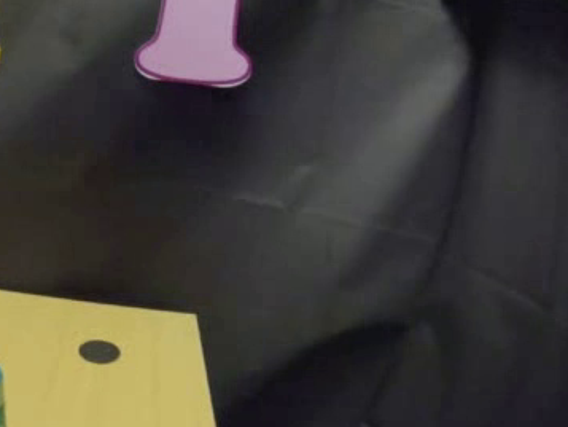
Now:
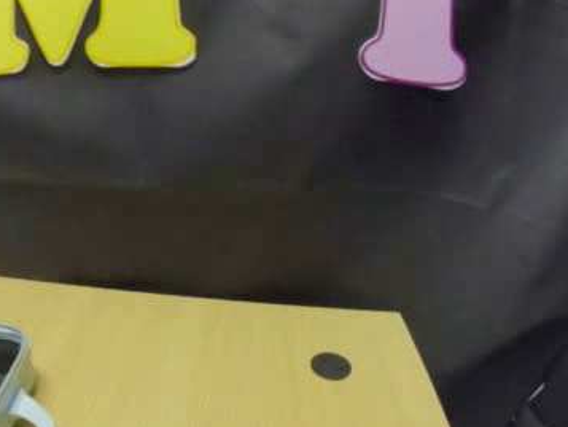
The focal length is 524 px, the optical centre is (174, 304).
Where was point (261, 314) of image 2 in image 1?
[53, 305]
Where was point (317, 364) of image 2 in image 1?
[86, 349]
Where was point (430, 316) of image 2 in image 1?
[225, 315]
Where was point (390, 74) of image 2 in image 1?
[165, 73]
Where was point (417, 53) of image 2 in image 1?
[196, 53]
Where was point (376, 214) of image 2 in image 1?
[165, 210]
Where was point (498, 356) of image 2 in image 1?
[310, 360]
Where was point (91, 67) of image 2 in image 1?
out of view
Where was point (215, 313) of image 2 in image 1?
[9, 302]
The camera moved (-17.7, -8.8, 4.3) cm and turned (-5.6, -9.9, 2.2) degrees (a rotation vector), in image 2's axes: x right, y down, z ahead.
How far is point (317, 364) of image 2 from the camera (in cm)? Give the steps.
Same point in image 1: (86, 349)
Lens distortion: too large to triangulate
Estimated depth ≈ 66.1 cm
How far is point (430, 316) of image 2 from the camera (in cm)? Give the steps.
Same point in image 1: (225, 315)
Lens distortion: too large to triangulate
Estimated depth ≈ 78.3 cm
